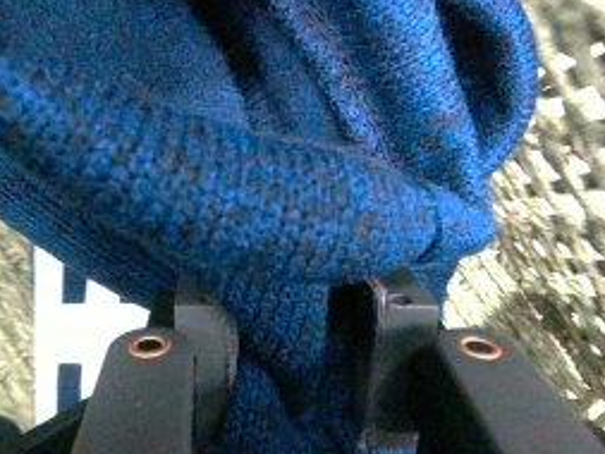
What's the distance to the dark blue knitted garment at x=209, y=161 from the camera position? 0.070 m
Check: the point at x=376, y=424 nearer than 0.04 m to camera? No
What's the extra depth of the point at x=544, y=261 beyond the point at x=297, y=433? 0.085 m
